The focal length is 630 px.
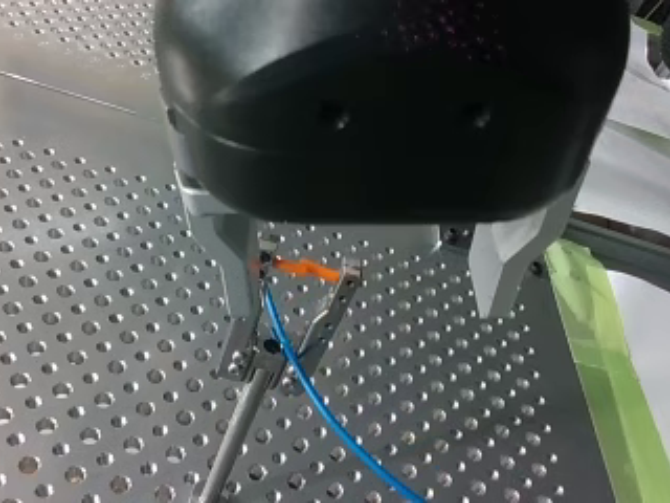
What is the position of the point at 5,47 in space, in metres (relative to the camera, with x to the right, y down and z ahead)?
(-0.250, -0.155, 0.484)

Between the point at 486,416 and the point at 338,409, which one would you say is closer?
the point at 338,409

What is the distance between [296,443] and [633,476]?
208 millimetres

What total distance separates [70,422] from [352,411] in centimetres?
14.7

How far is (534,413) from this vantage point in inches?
15.40

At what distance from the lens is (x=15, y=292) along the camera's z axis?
336 mm

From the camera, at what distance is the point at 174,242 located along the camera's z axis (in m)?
0.40

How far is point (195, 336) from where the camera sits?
352mm

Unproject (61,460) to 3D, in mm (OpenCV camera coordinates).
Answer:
(-123, 94, 282)

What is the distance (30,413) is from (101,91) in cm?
27.6

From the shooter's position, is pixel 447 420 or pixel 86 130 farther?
pixel 86 130

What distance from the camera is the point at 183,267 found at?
1.260 feet

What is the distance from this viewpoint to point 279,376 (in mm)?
218

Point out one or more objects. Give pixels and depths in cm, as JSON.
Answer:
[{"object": "thin post", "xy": [231, 441], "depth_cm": 24.6}]

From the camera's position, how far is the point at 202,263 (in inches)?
15.44

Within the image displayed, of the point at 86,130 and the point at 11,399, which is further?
the point at 86,130

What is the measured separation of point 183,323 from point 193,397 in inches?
1.88

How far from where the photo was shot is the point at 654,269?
1.865 ft
